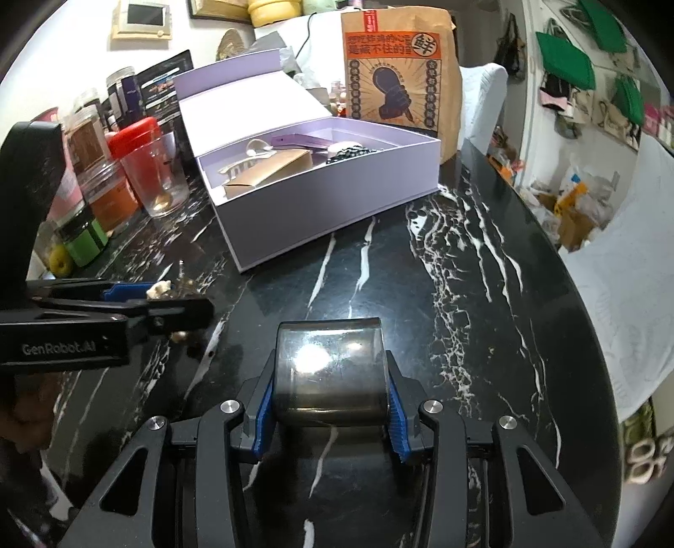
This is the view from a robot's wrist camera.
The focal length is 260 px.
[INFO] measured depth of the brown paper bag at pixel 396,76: 25.0 cm.
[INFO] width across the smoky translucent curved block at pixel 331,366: 4.3 cm.
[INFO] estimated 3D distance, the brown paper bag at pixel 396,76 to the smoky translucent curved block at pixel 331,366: 35.6 cm.
